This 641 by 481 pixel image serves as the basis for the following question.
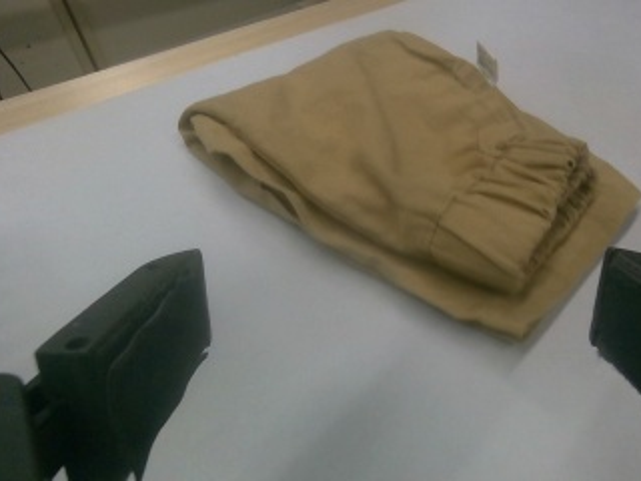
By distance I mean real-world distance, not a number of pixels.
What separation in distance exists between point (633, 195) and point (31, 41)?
1400mm

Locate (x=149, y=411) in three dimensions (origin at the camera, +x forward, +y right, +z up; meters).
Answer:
(0.074, -0.028, -0.028)

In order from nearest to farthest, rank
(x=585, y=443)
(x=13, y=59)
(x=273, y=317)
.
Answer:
(x=585, y=443)
(x=273, y=317)
(x=13, y=59)

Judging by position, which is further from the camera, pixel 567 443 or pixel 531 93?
pixel 531 93

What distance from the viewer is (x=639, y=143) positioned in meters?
0.250

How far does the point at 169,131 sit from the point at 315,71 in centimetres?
10.2

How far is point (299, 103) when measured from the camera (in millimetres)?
255

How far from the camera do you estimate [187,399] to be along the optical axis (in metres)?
0.166

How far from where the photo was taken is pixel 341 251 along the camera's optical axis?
0.206 meters

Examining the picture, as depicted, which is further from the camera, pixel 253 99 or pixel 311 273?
pixel 253 99

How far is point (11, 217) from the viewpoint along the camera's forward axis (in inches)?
9.51

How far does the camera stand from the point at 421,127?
24.6 cm

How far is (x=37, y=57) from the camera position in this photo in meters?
1.193

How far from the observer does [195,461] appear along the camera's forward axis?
0.493ft

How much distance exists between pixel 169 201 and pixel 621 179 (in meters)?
0.239

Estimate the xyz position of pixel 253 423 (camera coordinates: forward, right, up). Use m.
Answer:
(0.157, -0.024, -0.066)

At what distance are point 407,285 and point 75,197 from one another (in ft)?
0.620
